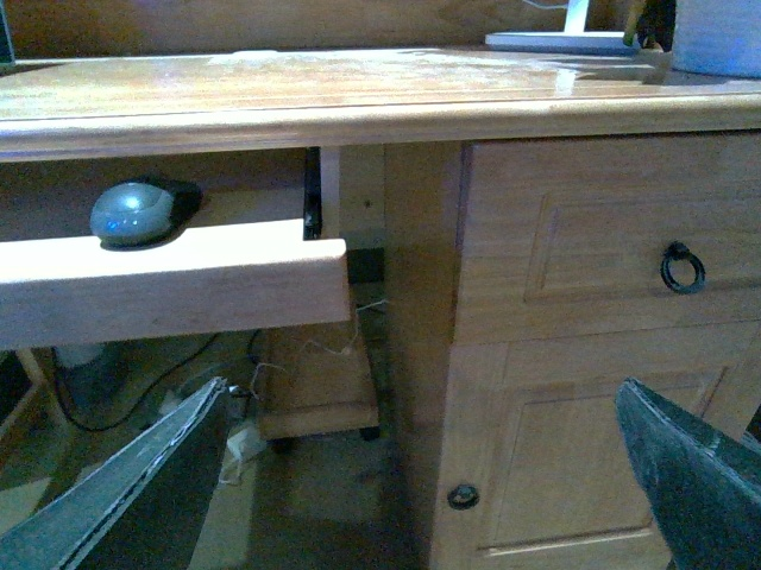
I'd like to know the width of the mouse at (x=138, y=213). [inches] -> That'd be about 2.7 in.
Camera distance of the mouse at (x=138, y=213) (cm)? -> 30.0 cm, roughly.
